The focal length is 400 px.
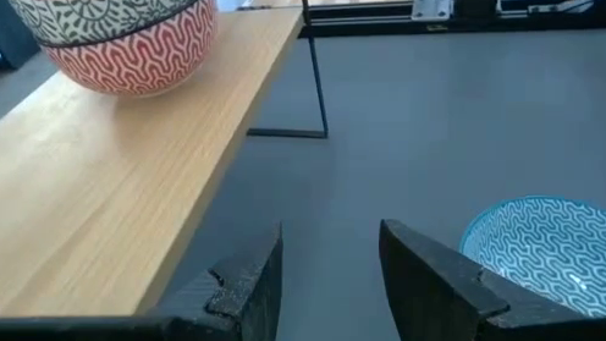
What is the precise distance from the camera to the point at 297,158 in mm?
431

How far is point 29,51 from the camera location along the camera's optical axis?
2.609 meters

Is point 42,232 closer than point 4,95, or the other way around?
point 42,232

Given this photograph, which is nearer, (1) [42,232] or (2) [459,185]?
(1) [42,232]

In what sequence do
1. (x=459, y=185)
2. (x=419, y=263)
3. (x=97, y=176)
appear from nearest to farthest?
(x=419, y=263) → (x=97, y=176) → (x=459, y=185)

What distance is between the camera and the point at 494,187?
1.172 feet

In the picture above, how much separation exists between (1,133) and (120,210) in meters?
0.141

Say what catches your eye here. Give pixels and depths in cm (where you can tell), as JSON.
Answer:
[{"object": "light blue bowl", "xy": [578, 249], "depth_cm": 26.8}, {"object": "red bowl", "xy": [141, 51], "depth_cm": 22.5}, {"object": "grey patterned band", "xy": [132, 6]}]

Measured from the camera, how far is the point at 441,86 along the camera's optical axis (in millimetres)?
476

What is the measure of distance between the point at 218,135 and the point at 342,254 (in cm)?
16.0

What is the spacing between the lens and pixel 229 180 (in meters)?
0.424

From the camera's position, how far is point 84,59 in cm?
22.3

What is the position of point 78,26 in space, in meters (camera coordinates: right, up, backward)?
(-0.120, 0.077, -0.207)

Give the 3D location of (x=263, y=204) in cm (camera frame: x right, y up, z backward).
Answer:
(-4.0, -3.4, -39.2)

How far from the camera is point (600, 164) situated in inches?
13.97

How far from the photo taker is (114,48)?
0.218 metres

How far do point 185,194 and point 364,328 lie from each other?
0.170 metres

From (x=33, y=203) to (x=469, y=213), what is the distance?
1.050ft
